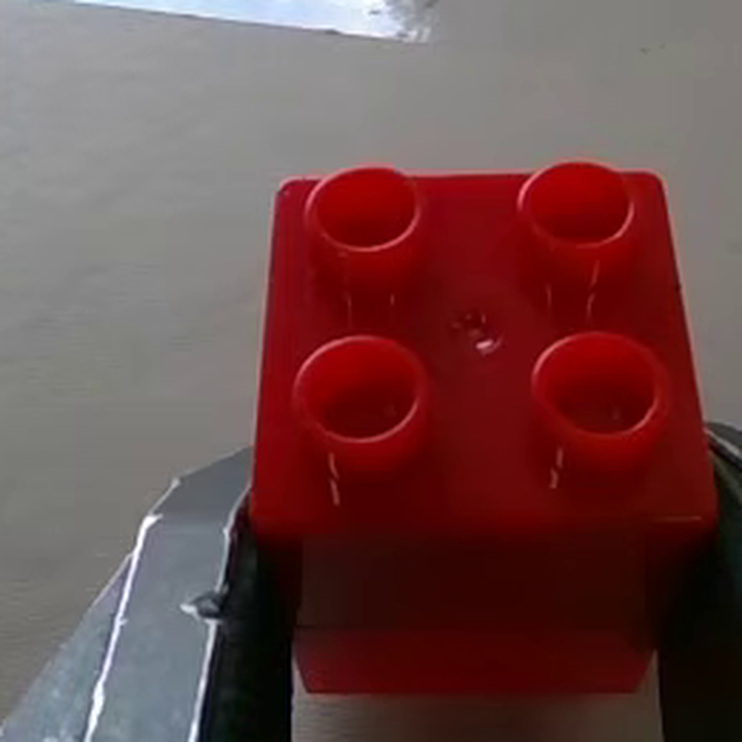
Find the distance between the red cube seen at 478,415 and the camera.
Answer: 8 centimeters.
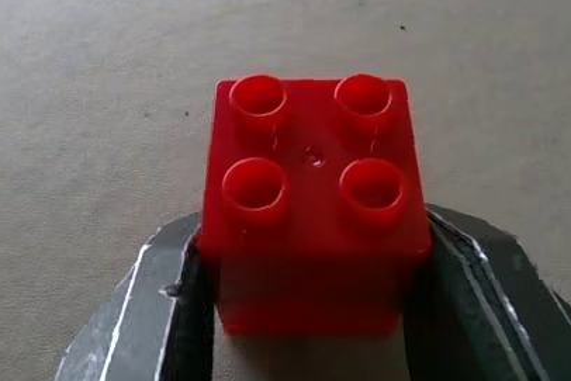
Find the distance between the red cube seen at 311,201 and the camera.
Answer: 8 centimeters.
